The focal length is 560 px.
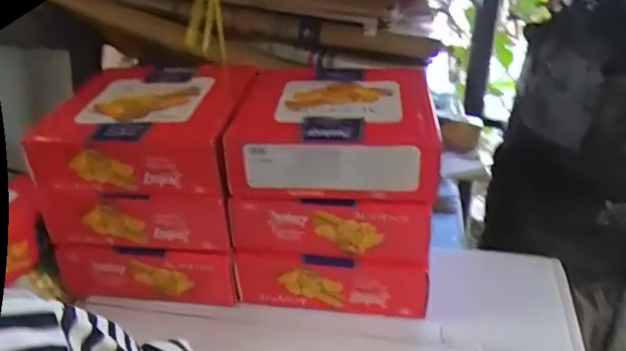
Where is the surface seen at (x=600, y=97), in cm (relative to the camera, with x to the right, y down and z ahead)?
(52.0, -14.2, 101.1)

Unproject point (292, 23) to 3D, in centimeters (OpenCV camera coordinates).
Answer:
(-3.5, -26.3, 96.5)

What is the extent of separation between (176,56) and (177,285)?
37.6cm

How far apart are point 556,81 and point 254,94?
0.581 m

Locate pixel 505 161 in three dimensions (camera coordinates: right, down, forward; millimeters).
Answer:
(454, -34, 1318)

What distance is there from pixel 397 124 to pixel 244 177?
208mm

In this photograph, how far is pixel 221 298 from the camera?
0.808 meters

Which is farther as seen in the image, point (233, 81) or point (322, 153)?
point (233, 81)

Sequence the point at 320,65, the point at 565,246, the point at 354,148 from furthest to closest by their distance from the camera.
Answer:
the point at 565,246 → the point at 320,65 → the point at 354,148

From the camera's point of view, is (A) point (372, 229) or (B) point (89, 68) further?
(B) point (89, 68)

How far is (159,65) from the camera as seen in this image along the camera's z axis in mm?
937

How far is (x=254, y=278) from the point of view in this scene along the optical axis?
2.652ft

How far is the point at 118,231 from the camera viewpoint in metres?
0.781

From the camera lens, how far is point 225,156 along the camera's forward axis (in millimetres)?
712

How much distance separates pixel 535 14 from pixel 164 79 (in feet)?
2.063

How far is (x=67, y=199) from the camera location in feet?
2.527

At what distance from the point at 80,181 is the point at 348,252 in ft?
1.228

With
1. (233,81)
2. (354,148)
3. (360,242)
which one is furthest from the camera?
(233,81)

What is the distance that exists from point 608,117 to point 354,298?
627mm

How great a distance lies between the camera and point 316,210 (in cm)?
73.5

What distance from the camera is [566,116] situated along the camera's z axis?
1098 millimetres

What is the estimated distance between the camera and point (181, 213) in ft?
2.482
